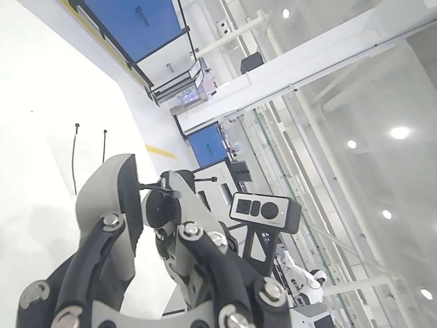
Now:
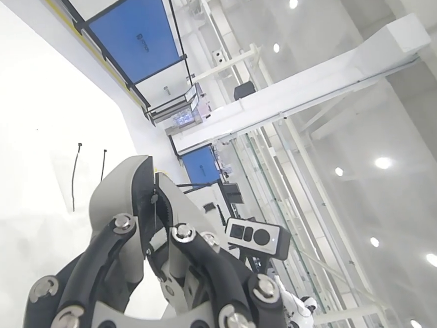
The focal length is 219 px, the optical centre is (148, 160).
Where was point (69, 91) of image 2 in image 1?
[64, 71]
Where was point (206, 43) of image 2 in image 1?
[210, 13]
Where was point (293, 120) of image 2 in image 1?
[304, 92]
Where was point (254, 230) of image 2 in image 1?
[261, 203]
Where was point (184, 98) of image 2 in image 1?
[188, 75]
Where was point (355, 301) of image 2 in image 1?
[366, 272]
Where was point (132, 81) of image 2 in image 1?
[132, 59]
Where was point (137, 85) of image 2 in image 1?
[138, 64]
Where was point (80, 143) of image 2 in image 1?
[77, 124]
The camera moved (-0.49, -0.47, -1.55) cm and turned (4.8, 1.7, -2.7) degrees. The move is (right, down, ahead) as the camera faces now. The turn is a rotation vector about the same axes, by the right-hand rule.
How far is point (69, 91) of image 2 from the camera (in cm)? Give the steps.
Match in image 1: (64, 71)
Lens distortion: small
Without the rotation = (64, 71) rotated by (-4.8, -1.7, 2.7) degrees = (63, 87)
Parallax in x = 63 - 69 = -6 px, too small to triangulate
Depth ~ 43.4 cm
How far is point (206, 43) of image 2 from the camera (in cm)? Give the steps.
Match in image 1: (210, 13)
Lens distortion: small
Without the rotation = (210, 13) rotated by (-4.8, -1.7, 2.7) degrees = (206, 42)
Parallax in y = 42 - 43 = -1 px, too small to triangulate
Depth ~ 436.0 cm
